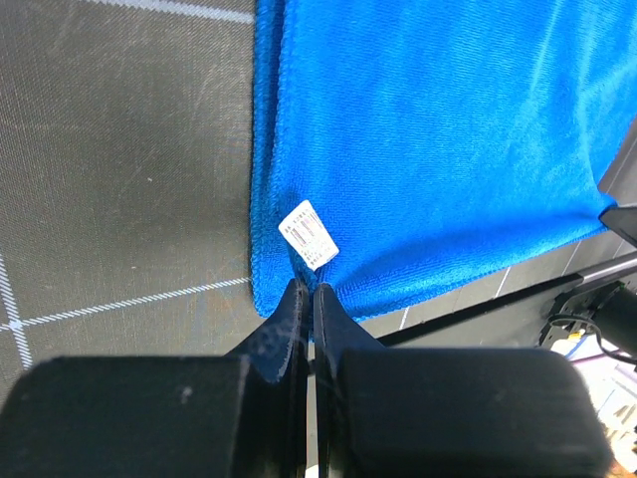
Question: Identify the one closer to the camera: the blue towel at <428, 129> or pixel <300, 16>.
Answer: The closer one is pixel <300, 16>.

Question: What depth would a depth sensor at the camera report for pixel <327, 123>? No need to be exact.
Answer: Roughly 16 centimetres.

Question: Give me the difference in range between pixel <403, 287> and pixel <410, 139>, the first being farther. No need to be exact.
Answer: Roughly 3 centimetres.

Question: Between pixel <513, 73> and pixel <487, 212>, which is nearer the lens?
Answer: Pixel <513, 73> is the nearer one.

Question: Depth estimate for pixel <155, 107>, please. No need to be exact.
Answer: It's about 13 centimetres away.

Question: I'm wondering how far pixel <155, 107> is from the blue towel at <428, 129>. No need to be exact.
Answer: Straight line: 13 centimetres.

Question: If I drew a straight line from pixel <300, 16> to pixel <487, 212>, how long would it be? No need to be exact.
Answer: 17 centimetres or so.

